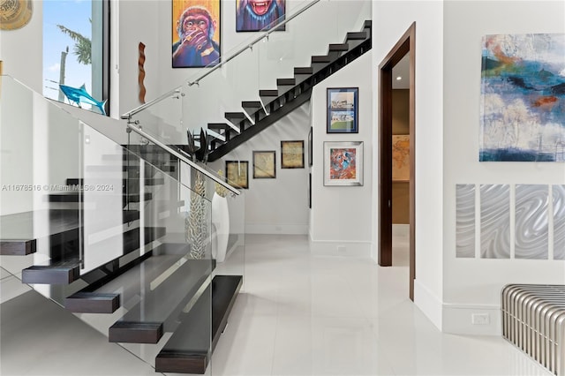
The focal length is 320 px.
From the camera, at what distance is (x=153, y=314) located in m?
2.03

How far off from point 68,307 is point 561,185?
3810mm

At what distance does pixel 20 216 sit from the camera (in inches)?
103

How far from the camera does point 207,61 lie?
7.72 m

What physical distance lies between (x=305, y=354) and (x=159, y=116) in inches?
163

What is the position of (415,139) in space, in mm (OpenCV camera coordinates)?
(1394, -514, 3379)

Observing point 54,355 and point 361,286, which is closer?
point 54,355

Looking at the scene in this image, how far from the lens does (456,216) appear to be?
8.98 feet

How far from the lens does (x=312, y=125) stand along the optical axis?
5.69m

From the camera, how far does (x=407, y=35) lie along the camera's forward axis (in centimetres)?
358

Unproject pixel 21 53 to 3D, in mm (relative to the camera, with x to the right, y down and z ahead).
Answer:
(-3186, -1644, 3934)

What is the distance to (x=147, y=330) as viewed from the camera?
195 centimetres

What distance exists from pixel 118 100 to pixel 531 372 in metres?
6.59

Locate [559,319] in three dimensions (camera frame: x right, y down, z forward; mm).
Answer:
(1552, 740, 1806)

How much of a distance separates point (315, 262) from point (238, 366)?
2.94 meters

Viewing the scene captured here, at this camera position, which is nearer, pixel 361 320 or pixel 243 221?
pixel 361 320

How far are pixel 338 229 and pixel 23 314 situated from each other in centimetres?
418

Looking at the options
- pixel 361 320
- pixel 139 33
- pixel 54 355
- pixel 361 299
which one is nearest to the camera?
pixel 54 355

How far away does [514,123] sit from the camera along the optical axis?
105 inches

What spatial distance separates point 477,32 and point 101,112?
17.7 feet

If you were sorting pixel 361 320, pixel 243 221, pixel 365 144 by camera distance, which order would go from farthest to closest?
pixel 365 144
pixel 243 221
pixel 361 320

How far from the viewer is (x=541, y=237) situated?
2.67 metres

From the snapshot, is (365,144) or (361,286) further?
(365,144)
